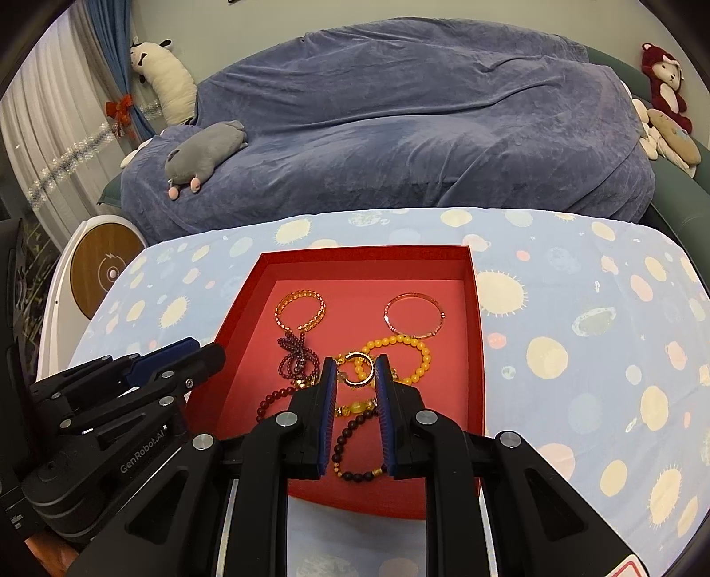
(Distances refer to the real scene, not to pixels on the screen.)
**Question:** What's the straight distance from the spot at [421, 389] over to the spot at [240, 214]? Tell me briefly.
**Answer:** My estimate is 892 millimeters.

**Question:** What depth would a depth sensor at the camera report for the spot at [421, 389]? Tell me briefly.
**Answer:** Roughly 224 millimeters from the viewpoint.

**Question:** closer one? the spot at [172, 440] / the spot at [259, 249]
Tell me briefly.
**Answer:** That's the spot at [172, 440].

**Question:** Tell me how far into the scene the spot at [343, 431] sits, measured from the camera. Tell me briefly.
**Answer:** Maybe 208 millimeters.

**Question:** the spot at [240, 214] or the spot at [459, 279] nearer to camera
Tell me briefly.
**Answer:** Should be the spot at [459, 279].

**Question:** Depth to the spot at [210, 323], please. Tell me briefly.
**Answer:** The camera is 329 millimeters from the spot at [210, 323].

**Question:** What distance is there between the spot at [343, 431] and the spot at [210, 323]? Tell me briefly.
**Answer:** About 233 millimeters apart.

